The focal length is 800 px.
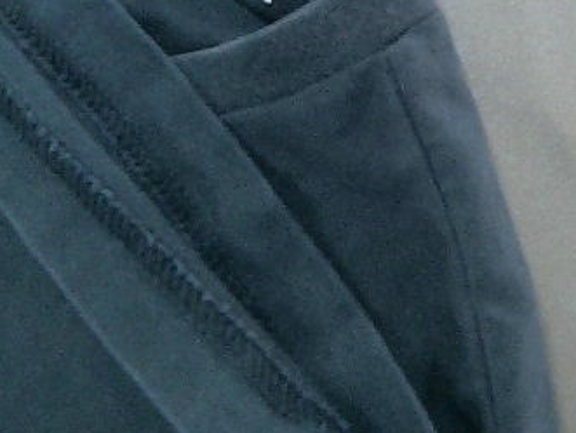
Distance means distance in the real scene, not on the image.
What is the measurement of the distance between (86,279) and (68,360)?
0.018 m

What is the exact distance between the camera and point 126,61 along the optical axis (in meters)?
0.181

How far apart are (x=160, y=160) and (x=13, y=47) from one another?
0.043 m

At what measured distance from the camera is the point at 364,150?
0.168 meters

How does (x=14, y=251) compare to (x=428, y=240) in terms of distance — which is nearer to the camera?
(x=428, y=240)

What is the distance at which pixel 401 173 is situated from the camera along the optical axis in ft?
0.543

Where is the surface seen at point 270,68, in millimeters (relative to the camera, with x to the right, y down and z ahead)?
(-4, -32, 172)

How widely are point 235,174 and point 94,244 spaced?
3.3 centimetres

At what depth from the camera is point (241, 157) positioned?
17.4cm

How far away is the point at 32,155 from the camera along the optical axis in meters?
0.182

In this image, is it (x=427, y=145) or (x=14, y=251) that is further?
(x=14, y=251)

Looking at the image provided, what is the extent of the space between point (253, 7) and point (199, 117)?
0.028 metres

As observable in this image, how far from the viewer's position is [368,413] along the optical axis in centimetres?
16.2

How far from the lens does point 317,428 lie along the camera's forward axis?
0.162m

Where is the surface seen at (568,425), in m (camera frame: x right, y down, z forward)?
(0.056, 0.042, 0.160)

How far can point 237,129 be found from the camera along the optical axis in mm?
175

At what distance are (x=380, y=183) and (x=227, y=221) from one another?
1.32 inches

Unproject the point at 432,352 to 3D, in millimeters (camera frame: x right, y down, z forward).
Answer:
(29, 27, 162)

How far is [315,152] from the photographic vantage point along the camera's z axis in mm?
171

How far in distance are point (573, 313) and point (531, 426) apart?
24 mm
